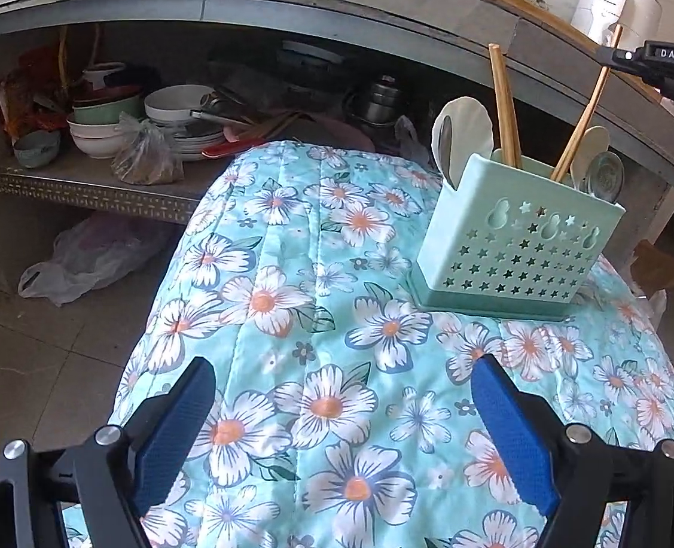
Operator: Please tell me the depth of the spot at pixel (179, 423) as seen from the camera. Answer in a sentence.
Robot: The spot at pixel (179, 423) has a depth from the camera of 8.4 centimetres.
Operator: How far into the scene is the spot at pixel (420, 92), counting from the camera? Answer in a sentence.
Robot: The camera sees the spot at pixel (420, 92) at a depth of 82.0 centimetres.
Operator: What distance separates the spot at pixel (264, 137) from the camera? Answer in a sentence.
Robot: The distance between the lens and the spot at pixel (264, 137) is 56.5 centimetres.
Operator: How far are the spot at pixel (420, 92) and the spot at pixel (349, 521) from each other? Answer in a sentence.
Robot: From the spot at pixel (420, 92) to the spot at pixel (349, 521) it is 90.1 centimetres.
